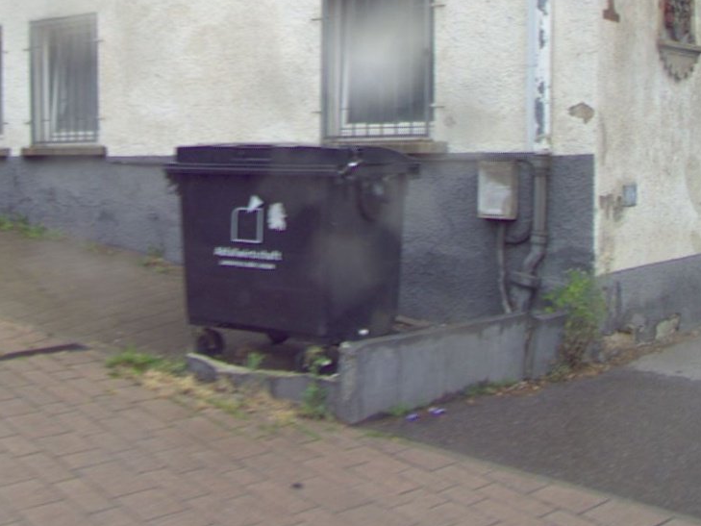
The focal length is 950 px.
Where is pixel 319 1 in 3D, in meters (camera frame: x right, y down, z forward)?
(-0.25, -2.03, 7.66)

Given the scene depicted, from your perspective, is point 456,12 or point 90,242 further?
point 90,242

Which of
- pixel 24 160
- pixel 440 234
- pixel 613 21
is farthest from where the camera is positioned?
pixel 24 160

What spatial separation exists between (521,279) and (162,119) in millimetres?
3550

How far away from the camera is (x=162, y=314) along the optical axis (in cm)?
672

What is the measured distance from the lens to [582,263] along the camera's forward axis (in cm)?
686

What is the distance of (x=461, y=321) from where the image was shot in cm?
719

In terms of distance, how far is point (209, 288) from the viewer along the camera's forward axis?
5.68 m

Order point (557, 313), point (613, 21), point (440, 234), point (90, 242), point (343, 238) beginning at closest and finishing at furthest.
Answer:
point (343, 238) < point (557, 313) < point (613, 21) < point (440, 234) < point (90, 242)

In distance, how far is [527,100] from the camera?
22.8 feet

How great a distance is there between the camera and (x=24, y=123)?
940 centimetres

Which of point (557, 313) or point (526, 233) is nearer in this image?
point (557, 313)

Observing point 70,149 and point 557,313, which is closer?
point 557,313

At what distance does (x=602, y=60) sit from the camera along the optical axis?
672 cm

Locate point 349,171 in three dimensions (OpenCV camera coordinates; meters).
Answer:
(-0.01, -0.47, 5.14)

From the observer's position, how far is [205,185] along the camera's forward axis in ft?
18.4

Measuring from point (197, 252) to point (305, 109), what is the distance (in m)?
2.48

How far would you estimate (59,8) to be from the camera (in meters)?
9.01

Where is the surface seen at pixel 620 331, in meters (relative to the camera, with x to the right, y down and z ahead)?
(1.85, 0.44, 7.18)

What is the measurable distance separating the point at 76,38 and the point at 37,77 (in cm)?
64

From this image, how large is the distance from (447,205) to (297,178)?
227 cm

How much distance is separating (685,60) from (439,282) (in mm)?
2512

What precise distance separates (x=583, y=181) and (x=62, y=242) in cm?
469
